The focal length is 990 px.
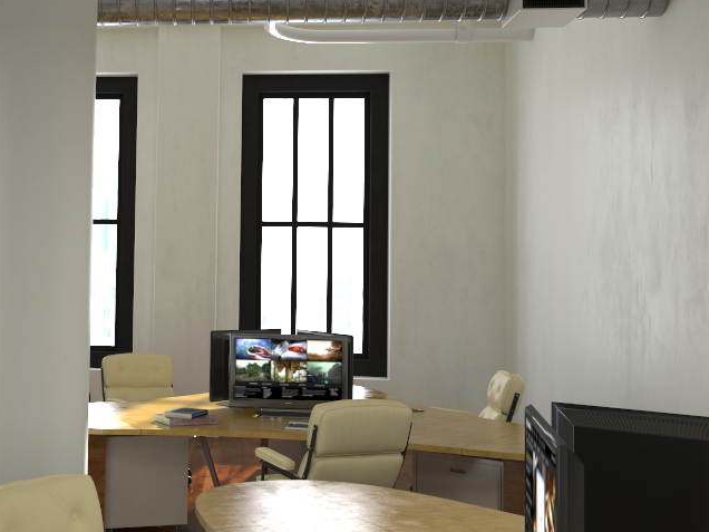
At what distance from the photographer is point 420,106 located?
11043 millimetres

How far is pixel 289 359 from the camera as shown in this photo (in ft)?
22.7

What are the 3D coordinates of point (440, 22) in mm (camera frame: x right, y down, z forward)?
(887, -2585, 10985)

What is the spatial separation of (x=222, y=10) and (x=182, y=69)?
12.8 ft

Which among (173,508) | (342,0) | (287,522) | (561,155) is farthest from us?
(561,155)

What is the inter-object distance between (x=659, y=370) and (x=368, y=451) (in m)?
2.48

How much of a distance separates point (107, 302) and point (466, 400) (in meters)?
8.30

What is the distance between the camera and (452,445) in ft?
19.7

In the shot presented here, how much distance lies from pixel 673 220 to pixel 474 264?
415 centimetres

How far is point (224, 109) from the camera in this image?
10817mm

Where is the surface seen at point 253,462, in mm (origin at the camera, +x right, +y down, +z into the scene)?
(-914, 1798, 9179)

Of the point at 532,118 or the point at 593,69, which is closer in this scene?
the point at 593,69

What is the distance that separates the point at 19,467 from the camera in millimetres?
4099

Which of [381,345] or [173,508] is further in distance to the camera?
[381,345]

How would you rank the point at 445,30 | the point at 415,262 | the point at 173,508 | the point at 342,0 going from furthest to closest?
the point at 415,262 → the point at 445,30 → the point at 342,0 → the point at 173,508

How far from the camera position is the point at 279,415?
22.3 feet

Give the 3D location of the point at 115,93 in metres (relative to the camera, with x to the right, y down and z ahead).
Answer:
(-2.66, -1.97, 10.95)

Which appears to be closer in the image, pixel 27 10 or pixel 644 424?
pixel 644 424

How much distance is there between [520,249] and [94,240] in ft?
29.7

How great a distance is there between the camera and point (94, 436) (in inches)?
236

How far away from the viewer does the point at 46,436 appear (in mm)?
4140

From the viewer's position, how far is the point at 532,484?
3.06 m

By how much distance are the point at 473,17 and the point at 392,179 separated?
13.3ft
